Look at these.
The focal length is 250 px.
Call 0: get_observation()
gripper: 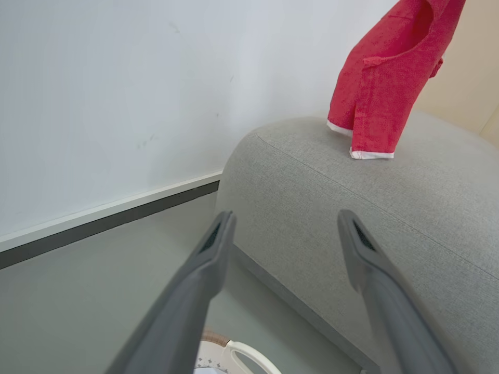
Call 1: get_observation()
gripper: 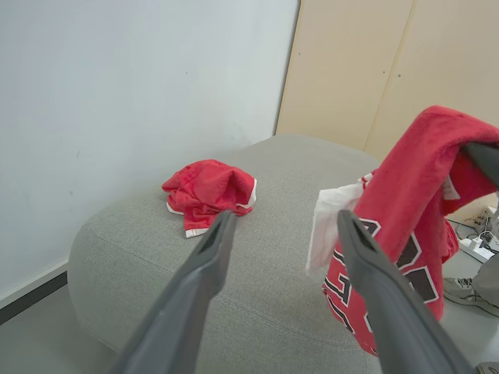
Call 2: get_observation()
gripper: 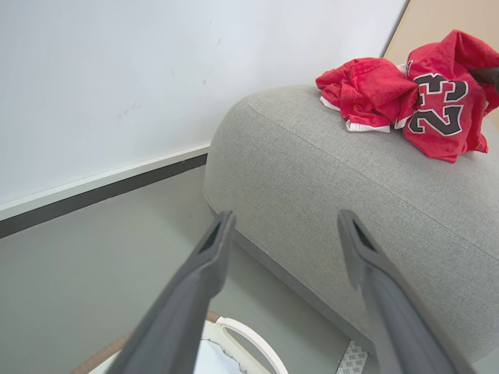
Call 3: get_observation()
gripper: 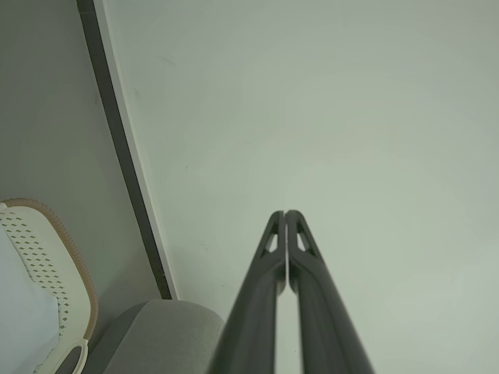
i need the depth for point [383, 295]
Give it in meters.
0.871

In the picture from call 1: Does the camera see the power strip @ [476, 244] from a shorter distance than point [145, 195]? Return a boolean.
false

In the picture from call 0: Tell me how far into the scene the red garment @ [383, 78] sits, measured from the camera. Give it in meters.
0.364

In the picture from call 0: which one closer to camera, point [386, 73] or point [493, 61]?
point [386, 73]

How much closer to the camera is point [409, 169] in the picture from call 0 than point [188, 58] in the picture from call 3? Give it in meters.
0.253

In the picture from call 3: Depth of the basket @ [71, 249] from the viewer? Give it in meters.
0.445

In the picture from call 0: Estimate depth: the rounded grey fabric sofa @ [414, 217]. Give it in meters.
0.320

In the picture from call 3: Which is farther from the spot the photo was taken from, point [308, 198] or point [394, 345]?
point [394, 345]

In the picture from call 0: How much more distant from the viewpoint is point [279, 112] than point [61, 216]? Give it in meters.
0.345

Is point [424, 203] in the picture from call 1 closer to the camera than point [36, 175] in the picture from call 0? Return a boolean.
true

